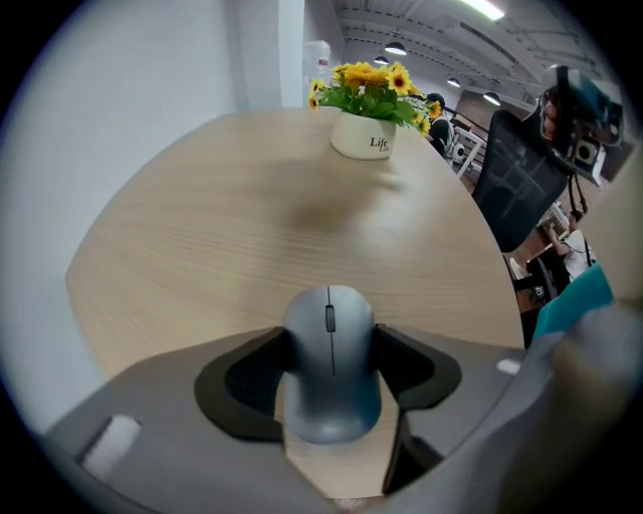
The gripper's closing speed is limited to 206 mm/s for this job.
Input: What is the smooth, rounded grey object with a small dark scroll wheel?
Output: A computer mouse
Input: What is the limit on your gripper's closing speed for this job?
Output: 206 mm/s
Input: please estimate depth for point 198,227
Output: 145 mm.
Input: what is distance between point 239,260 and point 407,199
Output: 236 mm.
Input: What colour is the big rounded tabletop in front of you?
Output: The tabletop is a light wood beige.
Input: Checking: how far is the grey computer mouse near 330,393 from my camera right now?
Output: 64 mm.
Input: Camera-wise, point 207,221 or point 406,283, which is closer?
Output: Point 406,283.
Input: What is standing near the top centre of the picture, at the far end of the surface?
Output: It is a pot of flowers.
